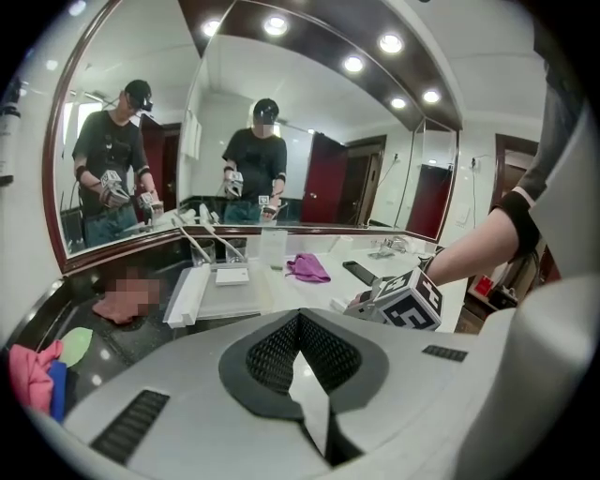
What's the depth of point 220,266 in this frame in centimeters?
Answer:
38 cm
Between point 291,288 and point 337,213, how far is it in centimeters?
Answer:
208 cm
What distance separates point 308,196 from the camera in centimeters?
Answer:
189 cm
